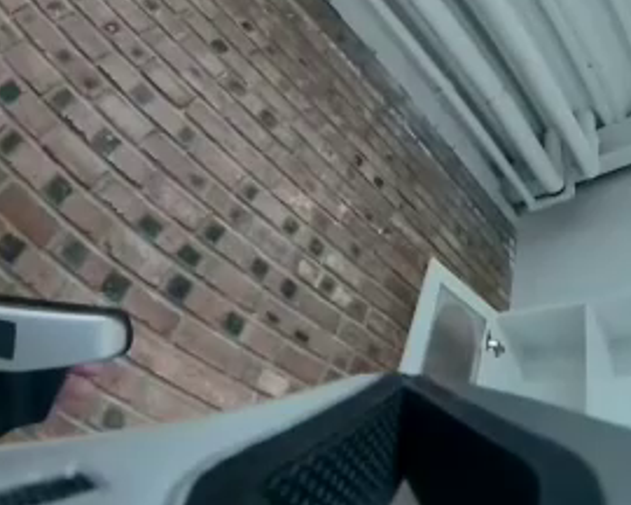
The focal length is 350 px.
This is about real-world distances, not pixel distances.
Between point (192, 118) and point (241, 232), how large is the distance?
249 mm

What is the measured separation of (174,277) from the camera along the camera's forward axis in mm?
632

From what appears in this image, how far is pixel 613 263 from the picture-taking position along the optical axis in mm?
970

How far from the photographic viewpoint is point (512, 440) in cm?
6.6

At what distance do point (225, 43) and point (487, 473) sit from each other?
0.907 metres

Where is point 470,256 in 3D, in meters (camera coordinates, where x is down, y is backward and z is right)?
(0.021, -1.152, 0.534)

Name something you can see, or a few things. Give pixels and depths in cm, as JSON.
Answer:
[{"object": "door", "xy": [445, 326], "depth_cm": 79.8}]

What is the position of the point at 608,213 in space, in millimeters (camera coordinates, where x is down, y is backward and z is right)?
(-128, -1077, 1145)

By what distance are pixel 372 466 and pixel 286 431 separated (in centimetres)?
3.1

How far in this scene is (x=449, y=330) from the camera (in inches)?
31.59

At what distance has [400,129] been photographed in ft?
3.511

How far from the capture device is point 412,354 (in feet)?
2.375

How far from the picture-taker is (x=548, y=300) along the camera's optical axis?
112.6 centimetres

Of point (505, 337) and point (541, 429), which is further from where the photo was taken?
point (505, 337)

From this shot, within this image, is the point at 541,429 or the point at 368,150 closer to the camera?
the point at 541,429

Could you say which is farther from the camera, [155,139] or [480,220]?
[480,220]

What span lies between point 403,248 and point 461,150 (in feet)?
1.970

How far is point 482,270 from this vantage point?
117.6 centimetres
